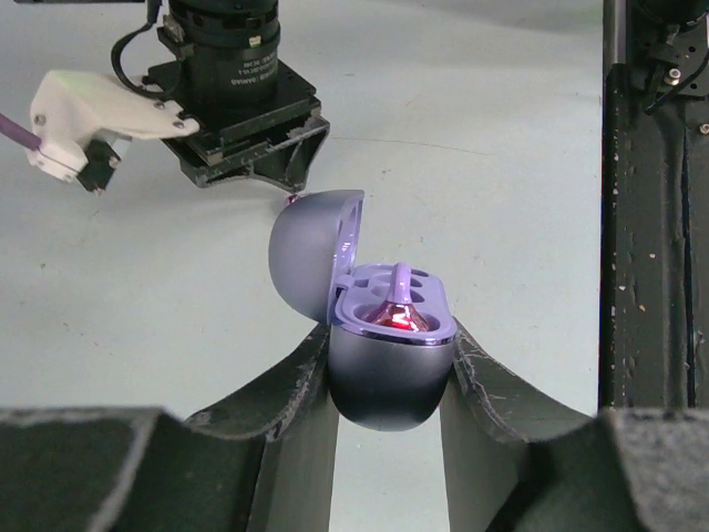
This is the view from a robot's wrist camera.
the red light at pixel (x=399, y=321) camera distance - 10.3 cm
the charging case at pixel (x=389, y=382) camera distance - 10.0 cm
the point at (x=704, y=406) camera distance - 32.4 cm
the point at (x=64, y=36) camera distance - 48.6 cm
